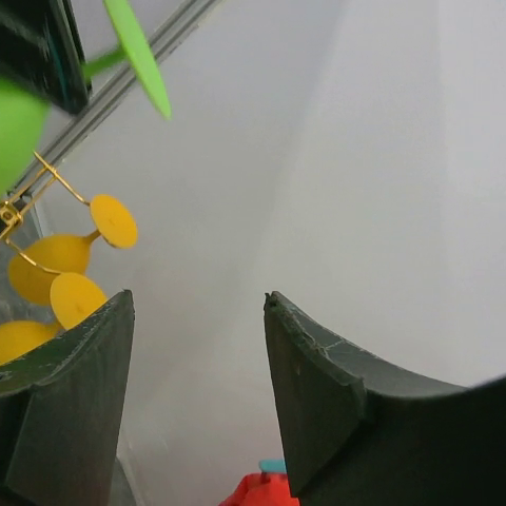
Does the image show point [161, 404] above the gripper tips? no
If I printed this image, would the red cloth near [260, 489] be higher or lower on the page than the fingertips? lower
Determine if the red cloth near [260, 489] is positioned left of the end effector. no
